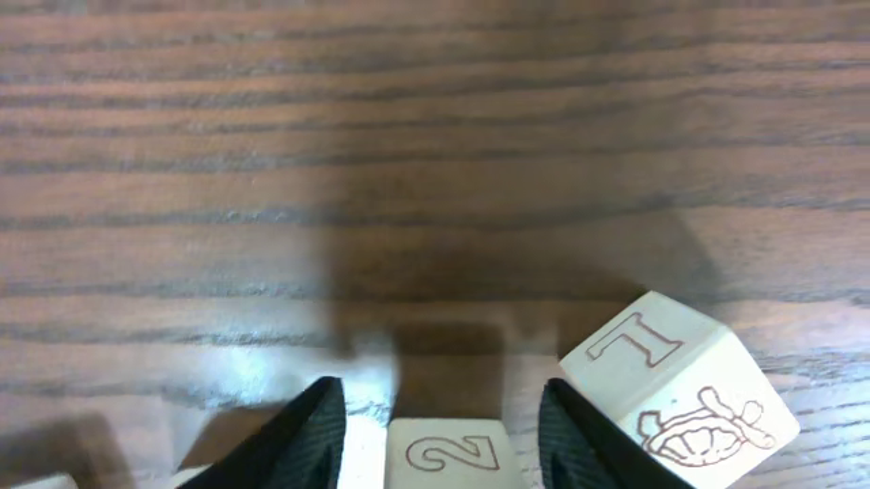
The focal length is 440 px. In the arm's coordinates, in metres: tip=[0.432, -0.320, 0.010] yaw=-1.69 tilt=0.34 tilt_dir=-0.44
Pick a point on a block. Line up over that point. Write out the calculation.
Block: at (662, 368)
Where the gripper would land: (428, 371)
Gap right in the picture ≈ 0.043 m
Gap up in the picture ≈ 0.010 m
Picture right, in the arm's axes = (cos(yaw), sin(yaw)) = (cos(-1.69), sin(-1.69)) = (-0.119, -0.993)
Picture up, in the arm's axes = (-sin(yaw), cos(yaw)) = (0.993, -0.119)
Move = gap right × picture right + gap up × picture up = 0.043 × (-0.119, -0.993) + 0.010 × (0.993, -0.119) = (0.005, -0.044) m
Goal = tip + move = (0.432, -0.320) + (0.005, -0.044) = (0.437, -0.364) m
Length of the move = √(0.005² + (-0.044)²) = 0.044 m
Already lined up (within 0.02 m)? 0.044 ≥ 0.02, so no
